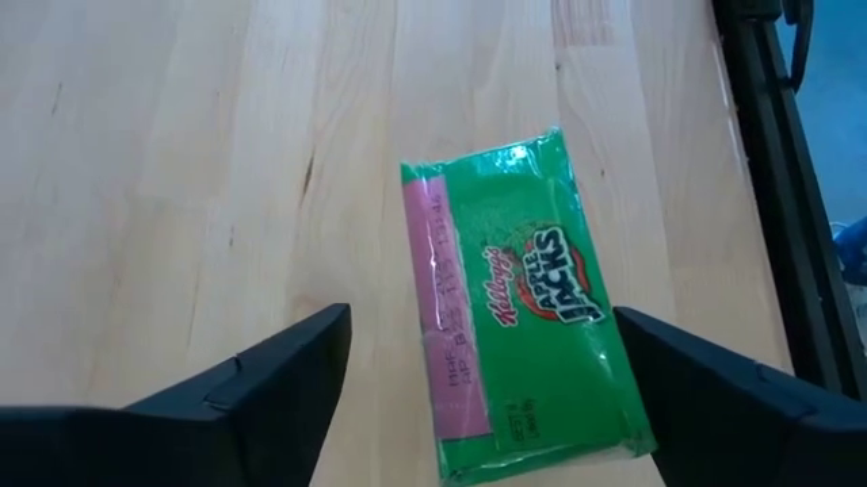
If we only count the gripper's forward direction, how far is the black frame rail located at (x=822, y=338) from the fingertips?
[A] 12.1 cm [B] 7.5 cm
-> [B] 7.5 cm
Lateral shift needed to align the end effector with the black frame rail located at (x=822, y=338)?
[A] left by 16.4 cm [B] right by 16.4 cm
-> [B] right by 16.4 cm
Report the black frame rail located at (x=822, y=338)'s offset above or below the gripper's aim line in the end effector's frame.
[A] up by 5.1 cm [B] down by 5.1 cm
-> [B] down by 5.1 cm
